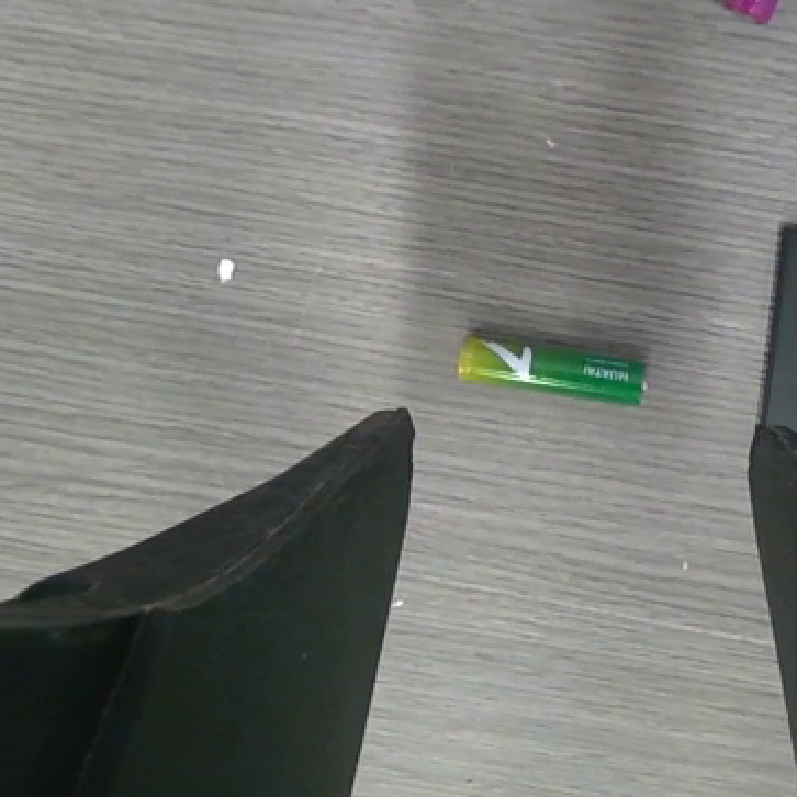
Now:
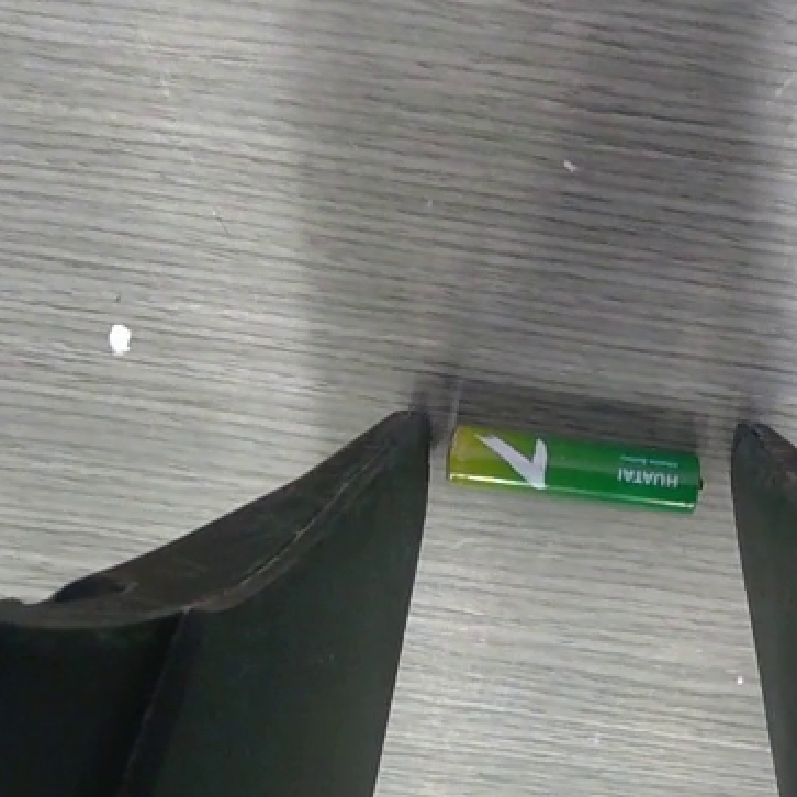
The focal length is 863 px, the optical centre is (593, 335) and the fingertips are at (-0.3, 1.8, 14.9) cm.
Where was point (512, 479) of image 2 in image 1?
[506, 373]
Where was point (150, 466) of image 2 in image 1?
[237, 372]
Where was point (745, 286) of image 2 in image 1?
[676, 231]
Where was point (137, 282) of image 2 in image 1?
[241, 226]
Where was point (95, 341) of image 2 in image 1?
[207, 271]
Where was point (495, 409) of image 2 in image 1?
[494, 326]
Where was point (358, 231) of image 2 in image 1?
[401, 189]
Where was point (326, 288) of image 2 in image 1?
[376, 232]
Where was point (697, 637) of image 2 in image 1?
[649, 525]
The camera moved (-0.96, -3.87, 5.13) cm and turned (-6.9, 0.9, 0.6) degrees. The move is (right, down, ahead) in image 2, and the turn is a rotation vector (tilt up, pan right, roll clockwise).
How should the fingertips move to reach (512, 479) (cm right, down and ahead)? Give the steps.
In image 1: (506, 373)
Lens distortion: small
Corrected for the turn = (506, 373) rotated by (6.9, -0.9, -0.6) degrees = (492, 270)
Parallax in y = 270 - 479 = -209 px
Pixels from centre = 270 - 335 = -65 px
Depth = (focal length * move down - pixels from centre * move ahead) / parallax = (863 * (-3.87) - (-65) * 5.13) / (-209) = (-3339.81 - (-333.45)) / (-209) = -3006.36 / (-209) = 14.4 cm
Right of the camera = (x - centre x) * depth / focal length = (512 - 593) * 14.4 / 863 = -1.4 cm
Down from the camera = (y - centre y) * depth / focal length = (479 - 335) * 14.4 / 863 = 2.4 cm
From the fingertips = (right, down, depth) - fingertips = (-1.4, 2.4, 14.4) - (-0.3, 1.8, 14.9) = (-1.1, 0.6, -0.5) cm
Between the fingers? yes
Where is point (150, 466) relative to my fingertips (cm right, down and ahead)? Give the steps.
In image 1: (237, 372)
Lens distortion: small
Corrected for the turn = (237, 372) rotated by (6.9, -0.9, -0.6) degrees = (220, 272)
Parallax in y = 272 - 466 = -194 px
Pixels from centre = 272 - 335 = -63 px
Depth = (focal length * move down - pixels from centre * move ahead) / parallax = (863 * (-3.87) - (-63) * 5.13) / (-194) = (-3339.81 - (-323.19)) / (-194) = -3016.62 / (-194) = 15.5 cm
Right of the camera = (x - centre x) * depth / focal length = (150 - 593) * 15.5 / 863 = -8.0 cm
Down from the camera = (y - centre y) * depth / focal length = (466 - 335) * 15.5 / 863 = 2.4 cm
From the fingertips = (right, down, depth) - fingertips = (-8.0, 2.4, 15.5) - (-0.3, 1.8, 14.9) = (-7.7, 0.6, 0.6) cm
Between the fingers? no
